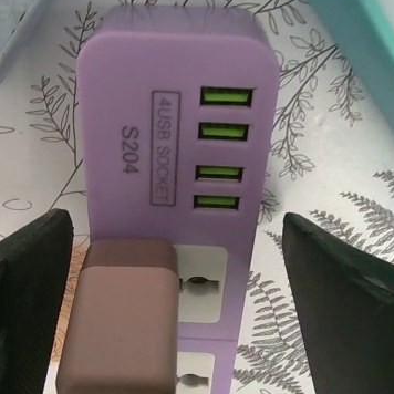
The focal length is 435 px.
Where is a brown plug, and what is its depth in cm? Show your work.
Position in the image: (116, 341)
Opposite edges: (67, 334), (177, 336)
Span in the image = √((177 − 67)² + (336 − 334)²) = 110 px
Physical span ≈ 2.6 cm
Depth = focal length × physical span / span in the image = 435 × 2.6 / 110 = 10.3 cm
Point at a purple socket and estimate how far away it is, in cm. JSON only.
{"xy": [176, 121], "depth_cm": 10.9}
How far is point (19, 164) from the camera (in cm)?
15.3
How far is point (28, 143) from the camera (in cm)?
14.8
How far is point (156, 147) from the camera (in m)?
0.11
